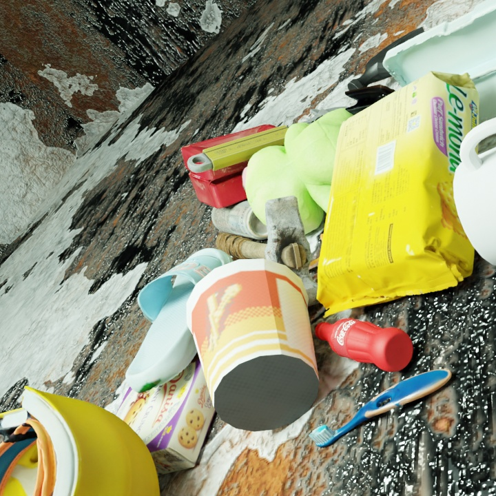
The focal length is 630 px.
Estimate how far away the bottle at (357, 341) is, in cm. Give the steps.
Edges: (317, 325), (412, 356)
Physical span across the line of sight ≈ 9.0 cm
Span in the image = sqrt((412 - 317)^2 + (356 - 325)^2) = 100 px
Distance from the camera = focal length * physical span / span in the image = 630 * 9.0 / 100 = 56.7 cm
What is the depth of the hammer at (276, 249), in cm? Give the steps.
Edges: (212, 210), (316, 301)
Physical span across the line of sight ≈ 17.5 cm
Span in the image = sqrt((316 - 212)^2 + (301 - 210)^2) = 138 px
Distance from the camera = focal length * physical span / span in the image = 630 * 17.5 / 138 = 79.9 cm
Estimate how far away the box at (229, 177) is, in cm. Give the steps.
Edges: (181, 153), (274, 127)
Physical span across the line of sight ≈ 14.7 cm
Span in the image = sqrt((274 - 181)^2 + (153 - 127)^2) = 97 px
Distance from the camera = focal length * physical span / span in the image = 630 * 14.7 / 97 = 95.5 cm
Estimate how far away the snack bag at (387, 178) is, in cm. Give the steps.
Edges: (403, 86), (398, 298)
Physical span across the line of sight ≈ 20.8 cm
Span in the image = sqrt((403 - 398)^2 + (298 - 86)^2) = 212 px
Distance from the camera = focal length * physical span / span in the image = 630 * 20.8 / 212 = 61.8 cm
